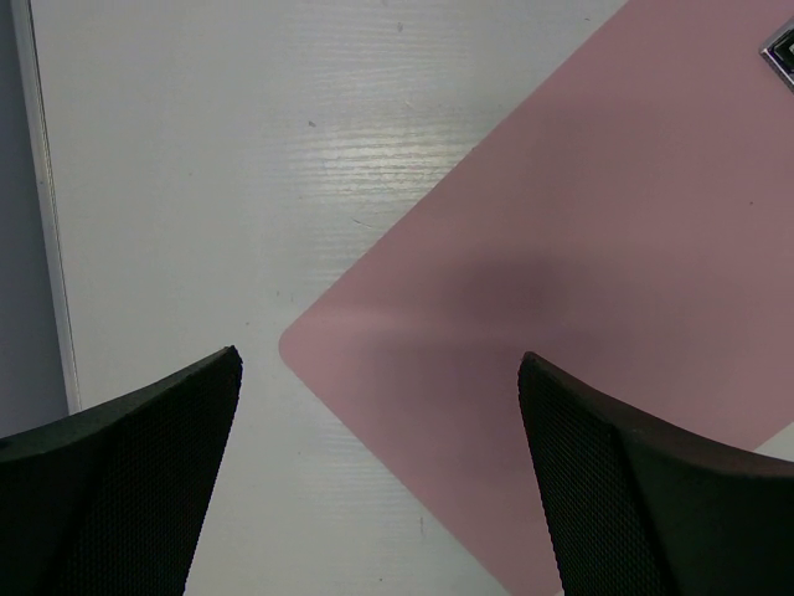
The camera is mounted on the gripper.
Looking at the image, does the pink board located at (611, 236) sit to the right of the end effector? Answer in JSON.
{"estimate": true}
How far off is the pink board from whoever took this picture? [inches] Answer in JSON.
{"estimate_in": 9.6}
